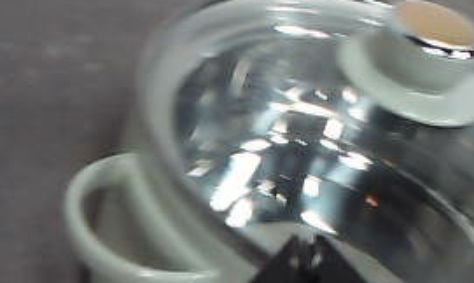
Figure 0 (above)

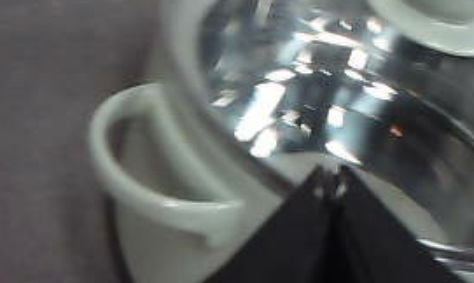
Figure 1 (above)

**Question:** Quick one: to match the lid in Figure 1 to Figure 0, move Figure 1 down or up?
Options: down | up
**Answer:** down

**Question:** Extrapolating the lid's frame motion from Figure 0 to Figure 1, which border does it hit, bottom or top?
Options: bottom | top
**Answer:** top

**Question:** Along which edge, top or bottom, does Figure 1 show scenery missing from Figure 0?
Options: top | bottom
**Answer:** bottom

